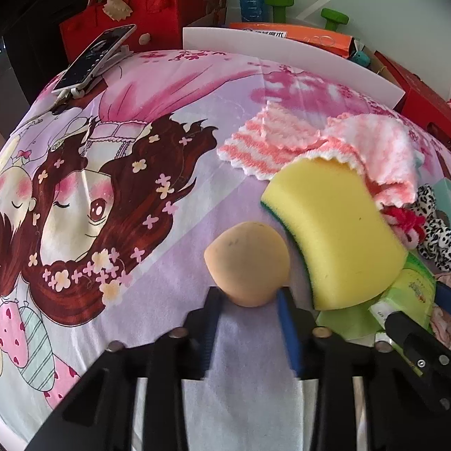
To help a person at the camera spot the beige puff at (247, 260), should I tell them it's right or left of the yellow sponge?
Left
Is the beige puff's pixel column index in the image higher than the yellow sponge's?
No
